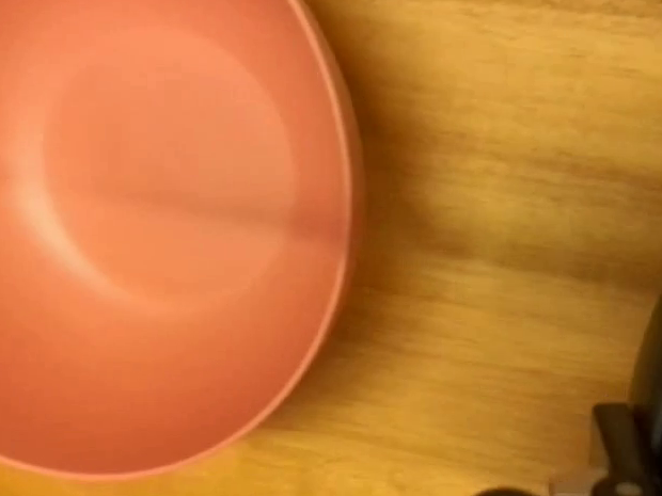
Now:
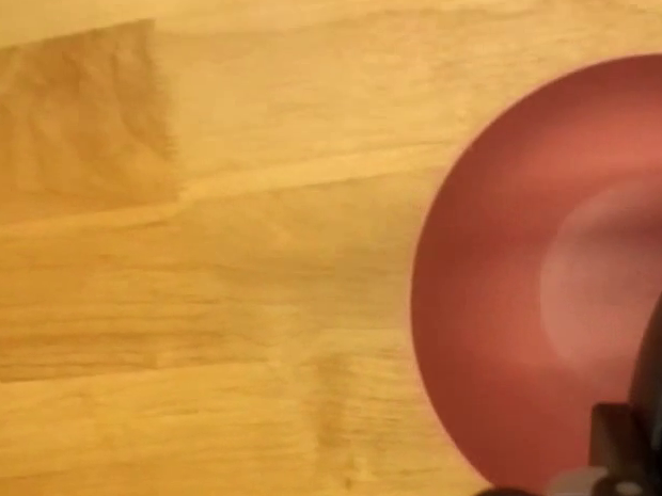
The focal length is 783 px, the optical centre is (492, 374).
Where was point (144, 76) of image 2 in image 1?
out of view
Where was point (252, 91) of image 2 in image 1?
out of view
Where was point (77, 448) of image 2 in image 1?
out of view
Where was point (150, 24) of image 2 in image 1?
out of view
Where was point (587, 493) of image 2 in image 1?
on the gripper
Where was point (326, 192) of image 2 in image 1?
out of view
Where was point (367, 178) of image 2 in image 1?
out of view
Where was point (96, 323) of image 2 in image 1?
out of view
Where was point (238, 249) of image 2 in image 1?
out of view
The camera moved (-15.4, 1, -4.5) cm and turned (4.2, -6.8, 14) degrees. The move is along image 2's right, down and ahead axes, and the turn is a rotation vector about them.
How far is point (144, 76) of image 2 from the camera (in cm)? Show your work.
In image 1: out of view, so can't triangulate
Depth ≈ 34.6 cm
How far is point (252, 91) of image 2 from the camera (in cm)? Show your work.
In image 1: out of view, so can't triangulate
Depth ≈ 33.9 cm
